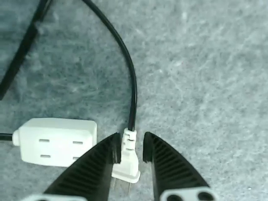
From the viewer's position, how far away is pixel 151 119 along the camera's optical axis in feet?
0.456

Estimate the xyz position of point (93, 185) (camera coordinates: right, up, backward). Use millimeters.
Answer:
(-20, -37, -82)

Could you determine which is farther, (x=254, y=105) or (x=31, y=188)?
(x=31, y=188)

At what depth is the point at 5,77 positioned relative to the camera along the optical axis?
12.5 centimetres

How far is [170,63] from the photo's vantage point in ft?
0.412

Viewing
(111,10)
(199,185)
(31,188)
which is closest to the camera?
(199,185)

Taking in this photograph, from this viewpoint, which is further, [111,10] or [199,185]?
[111,10]

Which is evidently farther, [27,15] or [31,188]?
[31,188]

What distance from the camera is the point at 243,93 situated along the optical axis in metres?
0.133

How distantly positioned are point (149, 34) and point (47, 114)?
3.61 inches

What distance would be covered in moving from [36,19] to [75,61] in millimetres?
33

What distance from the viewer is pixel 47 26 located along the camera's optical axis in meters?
0.118

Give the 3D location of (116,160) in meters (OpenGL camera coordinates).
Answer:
(-0.014, -0.037, -0.117)

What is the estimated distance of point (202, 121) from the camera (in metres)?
0.140

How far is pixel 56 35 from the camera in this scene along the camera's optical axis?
119 mm

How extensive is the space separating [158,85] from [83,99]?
0.175 feet

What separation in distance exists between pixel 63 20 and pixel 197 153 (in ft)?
0.439

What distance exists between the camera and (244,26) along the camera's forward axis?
11.9 cm

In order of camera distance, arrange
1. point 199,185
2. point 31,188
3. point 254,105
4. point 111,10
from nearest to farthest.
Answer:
1. point 199,185
2. point 111,10
3. point 254,105
4. point 31,188

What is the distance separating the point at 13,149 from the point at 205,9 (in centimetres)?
16.9

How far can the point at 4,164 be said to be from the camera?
152 mm

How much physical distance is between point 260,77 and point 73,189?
0.434 feet

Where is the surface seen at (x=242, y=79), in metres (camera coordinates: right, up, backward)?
(0.071, 0.015, -0.130)
